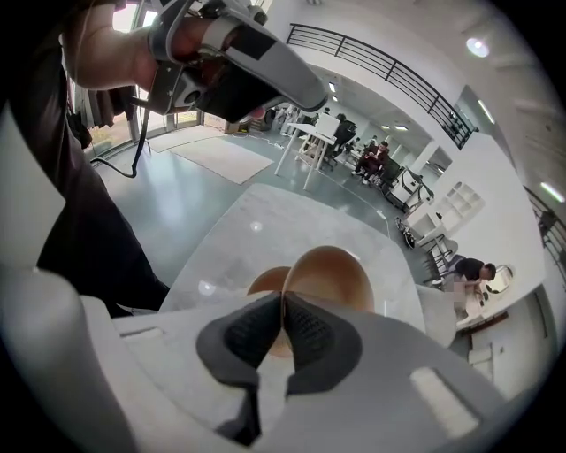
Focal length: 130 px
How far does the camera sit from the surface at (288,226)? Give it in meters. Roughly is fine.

0.32 m.

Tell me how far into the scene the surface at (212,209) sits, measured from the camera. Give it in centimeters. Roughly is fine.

119 cm.

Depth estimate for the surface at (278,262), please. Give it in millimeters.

250 mm.

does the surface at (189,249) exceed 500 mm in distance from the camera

Yep.

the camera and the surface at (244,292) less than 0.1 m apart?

Nope.

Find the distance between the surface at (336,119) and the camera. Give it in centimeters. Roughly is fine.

136 cm.

